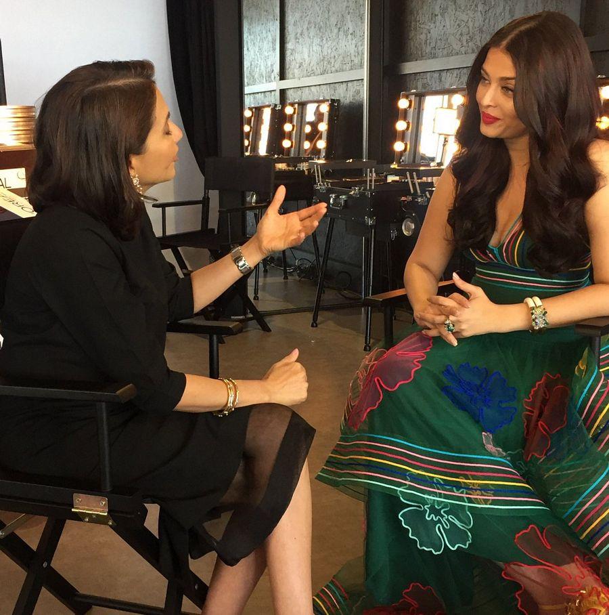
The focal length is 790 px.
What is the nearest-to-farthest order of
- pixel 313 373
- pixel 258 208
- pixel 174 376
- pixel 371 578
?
1. pixel 174 376
2. pixel 371 578
3. pixel 313 373
4. pixel 258 208

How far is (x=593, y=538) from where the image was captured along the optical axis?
60.7 inches

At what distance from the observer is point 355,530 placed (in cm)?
229

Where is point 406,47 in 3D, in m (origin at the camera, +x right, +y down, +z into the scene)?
(0.64, -1.63, 4.92)

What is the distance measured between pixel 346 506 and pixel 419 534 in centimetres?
82

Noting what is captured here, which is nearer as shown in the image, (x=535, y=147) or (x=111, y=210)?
(x=111, y=210)

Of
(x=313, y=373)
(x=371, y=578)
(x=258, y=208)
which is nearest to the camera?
(x=371, y=578)

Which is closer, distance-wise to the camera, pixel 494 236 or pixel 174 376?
pixel 174 376

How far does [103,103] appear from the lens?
146 cm

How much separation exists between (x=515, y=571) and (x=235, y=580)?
0.56 meters

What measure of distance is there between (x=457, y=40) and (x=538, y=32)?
286cm

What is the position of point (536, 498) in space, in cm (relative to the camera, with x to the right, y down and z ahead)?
(47, 39, 160)

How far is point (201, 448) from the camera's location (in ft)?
4.77

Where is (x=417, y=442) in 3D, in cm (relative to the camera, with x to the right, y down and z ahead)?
(24, 29, 168)

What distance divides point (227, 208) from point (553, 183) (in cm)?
283

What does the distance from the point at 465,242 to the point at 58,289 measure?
1043 mm

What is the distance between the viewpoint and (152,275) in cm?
163

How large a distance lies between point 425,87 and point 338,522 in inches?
125

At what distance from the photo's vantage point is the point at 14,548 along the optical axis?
166cm

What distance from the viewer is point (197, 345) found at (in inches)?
172

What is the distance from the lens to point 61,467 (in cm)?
144

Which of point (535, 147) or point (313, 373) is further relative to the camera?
point (313, 373)

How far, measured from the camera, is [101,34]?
16.3 feet
